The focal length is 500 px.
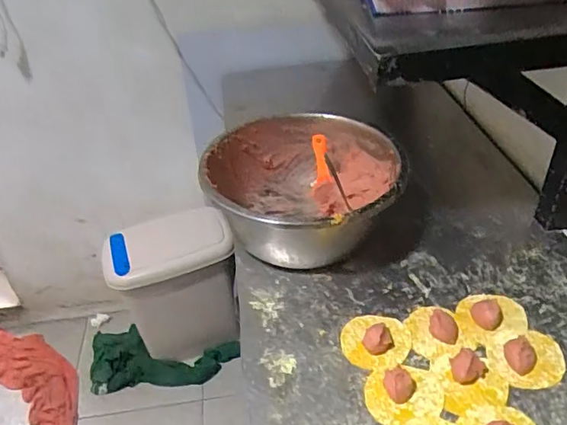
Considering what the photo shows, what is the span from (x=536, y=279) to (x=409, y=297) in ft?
0.547

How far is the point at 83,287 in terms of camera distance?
5.281 feet

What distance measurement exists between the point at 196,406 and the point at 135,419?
0.176 meters

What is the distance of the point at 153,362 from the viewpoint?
1506 millimetres

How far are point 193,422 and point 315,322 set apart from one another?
0.887m

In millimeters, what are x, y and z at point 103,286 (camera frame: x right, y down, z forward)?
(-567, 234, 1579)

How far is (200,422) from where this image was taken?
135.0cm

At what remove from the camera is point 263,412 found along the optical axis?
550mm

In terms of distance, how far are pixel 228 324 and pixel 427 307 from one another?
0.879 meters

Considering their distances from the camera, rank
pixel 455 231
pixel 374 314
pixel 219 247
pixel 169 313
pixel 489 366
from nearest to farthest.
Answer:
pixel 489 366, pixel 374 314, pixel 455 231, pixel 219 247, pixel 169 313

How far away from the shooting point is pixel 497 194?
725 millimetres

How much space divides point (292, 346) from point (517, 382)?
0.254 metres

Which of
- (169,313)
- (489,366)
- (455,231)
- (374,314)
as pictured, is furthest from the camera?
(169,313)

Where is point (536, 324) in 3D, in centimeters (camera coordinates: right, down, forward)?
(30.6, 13.6, 60.8)

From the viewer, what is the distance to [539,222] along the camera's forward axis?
0.717 m

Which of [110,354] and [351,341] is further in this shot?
[110,354]

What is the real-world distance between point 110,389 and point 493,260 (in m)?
1.205

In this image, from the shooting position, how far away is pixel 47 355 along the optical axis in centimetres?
155.8

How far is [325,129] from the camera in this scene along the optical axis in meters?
0.805

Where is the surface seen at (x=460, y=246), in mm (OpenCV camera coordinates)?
(267, 51, 756)

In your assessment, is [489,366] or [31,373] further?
[31,373]

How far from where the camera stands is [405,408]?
1.757ft
